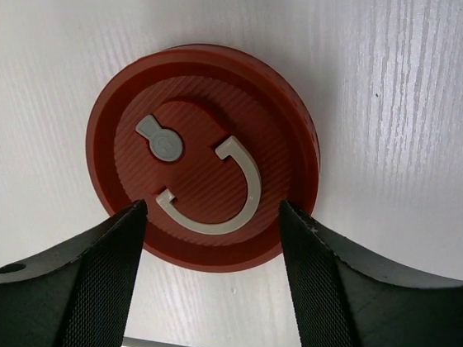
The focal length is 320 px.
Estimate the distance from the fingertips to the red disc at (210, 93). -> 50 mm, roughly.
